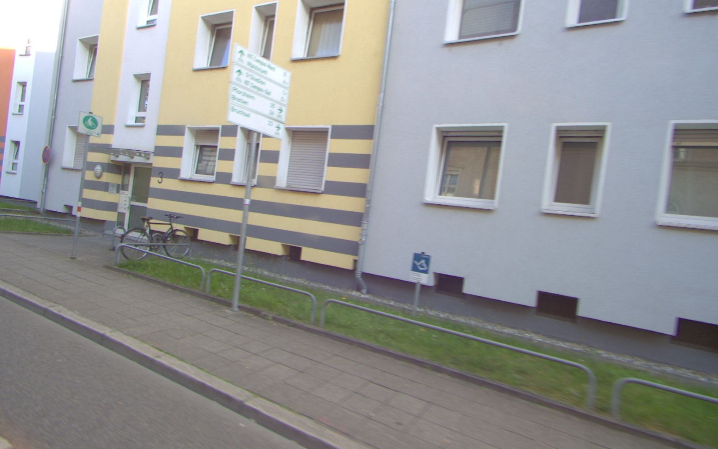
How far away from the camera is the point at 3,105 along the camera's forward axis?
1945 cm

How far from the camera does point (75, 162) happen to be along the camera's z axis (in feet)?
42.7

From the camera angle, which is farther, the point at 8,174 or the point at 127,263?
the point at 8,174

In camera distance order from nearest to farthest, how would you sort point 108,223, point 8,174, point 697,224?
point 697,224
point 108,223
point 8,174

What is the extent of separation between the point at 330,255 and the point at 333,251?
0.10 metres

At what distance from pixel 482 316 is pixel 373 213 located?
268 centimetres

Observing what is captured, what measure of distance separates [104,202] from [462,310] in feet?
35.8

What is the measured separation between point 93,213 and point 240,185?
19.6 ft

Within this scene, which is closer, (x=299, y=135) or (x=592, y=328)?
(x=592, y=328)

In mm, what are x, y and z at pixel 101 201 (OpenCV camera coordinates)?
(-7707, -655, 11614)

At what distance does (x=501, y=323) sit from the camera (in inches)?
249

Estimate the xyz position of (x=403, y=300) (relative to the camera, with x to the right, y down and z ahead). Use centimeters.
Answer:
(84, 137, 725)

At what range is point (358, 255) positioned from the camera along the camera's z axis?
7.61m

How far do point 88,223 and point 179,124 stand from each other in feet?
16.2

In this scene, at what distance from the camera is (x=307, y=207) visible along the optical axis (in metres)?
8.29

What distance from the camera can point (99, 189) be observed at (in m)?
11.7

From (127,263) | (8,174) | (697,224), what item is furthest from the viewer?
(8,174)

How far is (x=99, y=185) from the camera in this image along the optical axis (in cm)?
1174

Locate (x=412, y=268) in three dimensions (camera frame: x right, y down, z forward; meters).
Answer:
(0.97, 0.78, 7.04)

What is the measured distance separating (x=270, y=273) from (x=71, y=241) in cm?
605

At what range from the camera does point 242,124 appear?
17.4ft

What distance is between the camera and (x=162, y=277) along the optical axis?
22.4 ft
